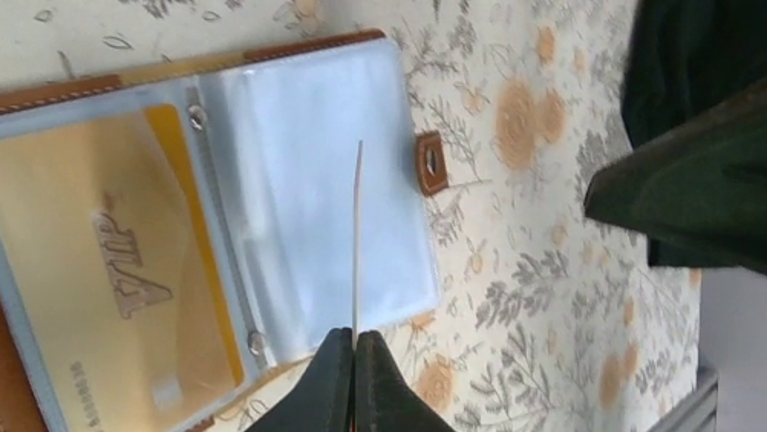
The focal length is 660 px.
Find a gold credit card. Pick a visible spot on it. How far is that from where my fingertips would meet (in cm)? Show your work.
Where the fingertips would meet: at (357, 344), depth ≈ 14.9 cm
Gold credit card: at (84, 181), depth ≈ 15.9 cm
Ahead = object depth - fingertip depth = 15.9 - 14.9 = 1.0 cm
Right of the fingertips ≈ -6.6 cm
Down from the fingertips ≈ -3.8 cm
Distance = √(ahead² + right² + down²) = √(1.0² + (-6.6)² + (-3.8)²) = 7.7 cm
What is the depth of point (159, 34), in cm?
18.3
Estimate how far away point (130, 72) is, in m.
0.177
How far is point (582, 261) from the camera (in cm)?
41.5
